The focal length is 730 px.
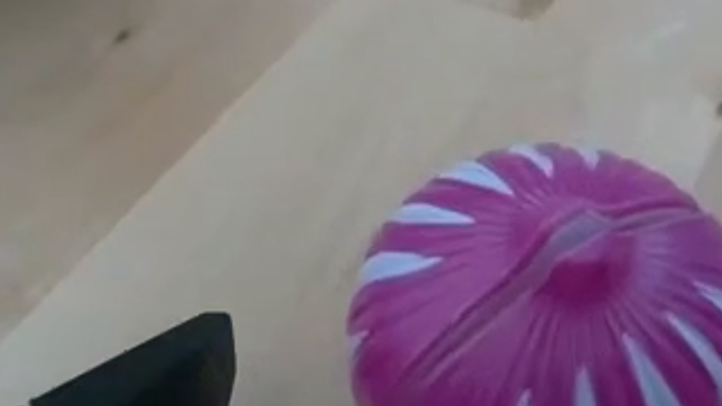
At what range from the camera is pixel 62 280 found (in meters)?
0.141

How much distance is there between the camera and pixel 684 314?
0.257 feet

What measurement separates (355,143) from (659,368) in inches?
3.40

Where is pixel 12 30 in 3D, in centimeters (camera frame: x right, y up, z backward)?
(-8.5, 4.2, -18.7)

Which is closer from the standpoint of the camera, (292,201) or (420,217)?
(420,217)

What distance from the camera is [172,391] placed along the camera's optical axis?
0.284ft

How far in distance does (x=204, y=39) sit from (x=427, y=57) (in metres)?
0.054

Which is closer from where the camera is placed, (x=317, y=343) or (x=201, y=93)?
(x=317, y=343)

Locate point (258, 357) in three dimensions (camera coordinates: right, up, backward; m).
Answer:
(-0.017, -0.026, -0.125)

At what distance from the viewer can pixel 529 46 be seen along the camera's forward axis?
0.160 meters

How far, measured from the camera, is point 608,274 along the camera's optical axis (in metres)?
0.080

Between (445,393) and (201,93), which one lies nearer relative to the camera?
(445,393)

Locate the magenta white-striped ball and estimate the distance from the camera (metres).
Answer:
(558, 348), 0.078 metres

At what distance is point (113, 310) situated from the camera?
0.135 meters

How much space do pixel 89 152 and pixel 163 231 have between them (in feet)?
0.097

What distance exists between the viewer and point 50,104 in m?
0.170

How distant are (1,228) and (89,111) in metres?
0.032

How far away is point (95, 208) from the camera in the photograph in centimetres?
15.0
